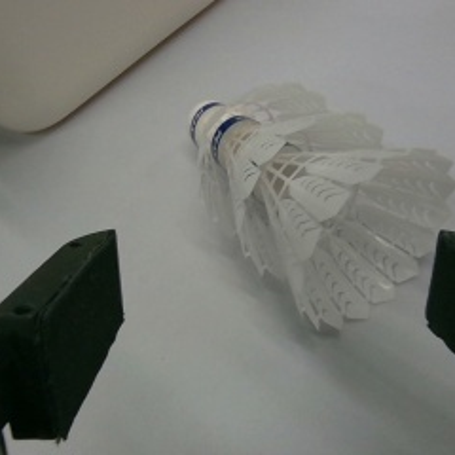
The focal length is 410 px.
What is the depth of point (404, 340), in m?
0.137
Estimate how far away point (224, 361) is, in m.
0.148
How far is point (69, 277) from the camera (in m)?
0.075
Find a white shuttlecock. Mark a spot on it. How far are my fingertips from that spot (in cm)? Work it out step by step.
Where the fingertips would meet: at (270, 250), depth ≈ 11.2 cm
White shuttlecock: at (327, 200), depth ≈ 11.2 cm
Forward = object depth − fingertip depth = 11.2 − 11.2 = 0.0 cm
Right of the fingertips ≈ 1.5 cm
Down from the fingertips ≈ -1.4 cm
Distance = √(forward² + right² + down²) = √(0.0² + 1.5² + (-1.4)²) = 2.1 cm
